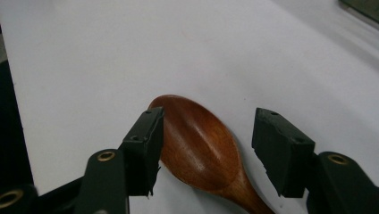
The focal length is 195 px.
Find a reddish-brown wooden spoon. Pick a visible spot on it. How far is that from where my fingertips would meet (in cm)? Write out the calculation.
Where the fingertips would meet: pixel (204, 122), depth ≈ 11.2 cm
Reddish-brown wooden spoon: pixel (201, 147), depth ≈ 9.6 cm
Forward = object depth − fingertip depth = 9.6 − 11.2 = -1.6 cm
Right of the fingertips ≈ -0.3 cm
Down from the fingertips ≈ 1.2 cm
Straight-line distance = √(forward² + right² + down²) = √((-1.6)² + (-0.3)² + 1.2²) = 2.0 cm
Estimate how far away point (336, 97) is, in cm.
12.1
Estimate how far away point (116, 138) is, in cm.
13.0
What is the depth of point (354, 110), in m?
0.116
